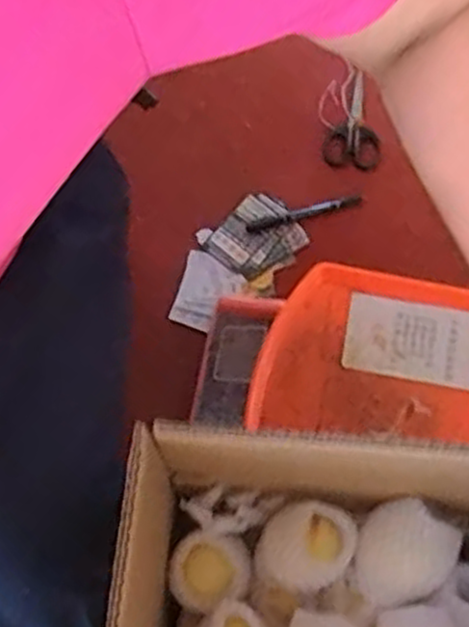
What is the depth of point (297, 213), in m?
0.85
